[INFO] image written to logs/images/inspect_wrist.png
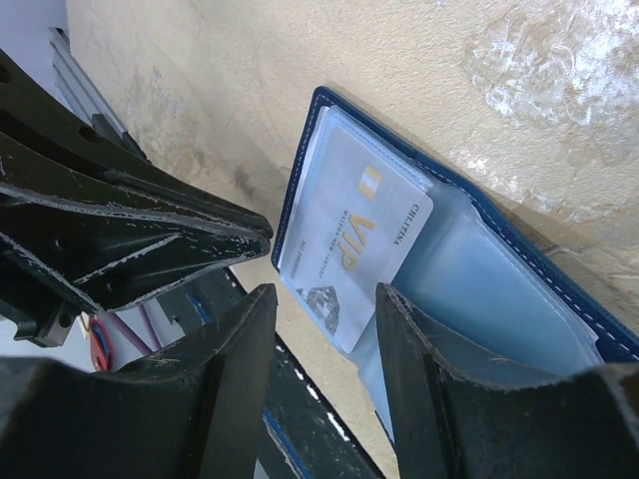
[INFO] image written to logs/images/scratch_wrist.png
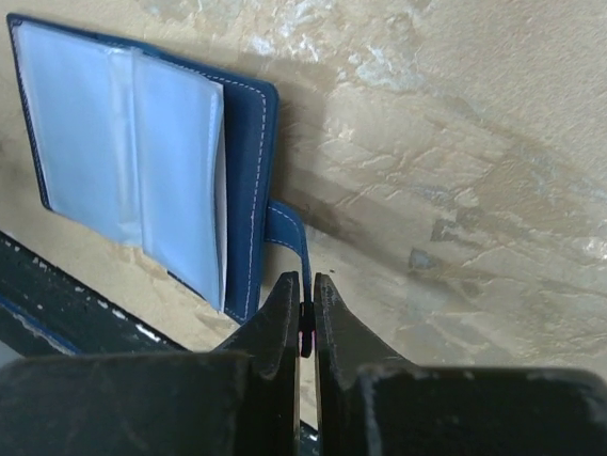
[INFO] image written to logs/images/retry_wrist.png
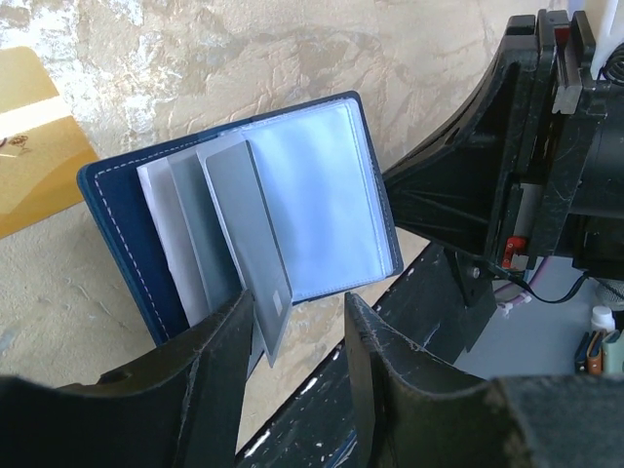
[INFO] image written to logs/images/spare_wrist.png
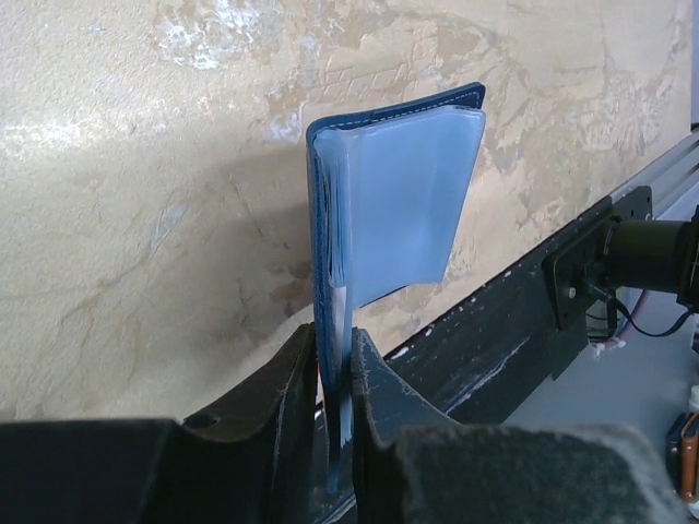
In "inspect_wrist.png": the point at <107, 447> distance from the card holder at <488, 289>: 101 mm
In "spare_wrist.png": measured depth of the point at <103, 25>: 152 mm
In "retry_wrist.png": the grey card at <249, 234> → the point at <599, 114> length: 132 mm
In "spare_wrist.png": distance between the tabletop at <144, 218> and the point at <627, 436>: 174 mm
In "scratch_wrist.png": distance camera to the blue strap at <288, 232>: 160 mm
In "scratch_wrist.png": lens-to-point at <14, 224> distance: 278 mm
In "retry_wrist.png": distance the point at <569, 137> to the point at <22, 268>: 199 mm
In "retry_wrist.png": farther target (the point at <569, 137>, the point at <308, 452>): the point at <308, 452>
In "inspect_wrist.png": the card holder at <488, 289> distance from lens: 115 mm
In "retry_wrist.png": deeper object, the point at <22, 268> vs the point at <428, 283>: the point at <428, 283>
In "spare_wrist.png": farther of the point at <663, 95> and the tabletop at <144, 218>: the point at <663, 95>
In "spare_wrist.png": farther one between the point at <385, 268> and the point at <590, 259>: the point at <590, 259>
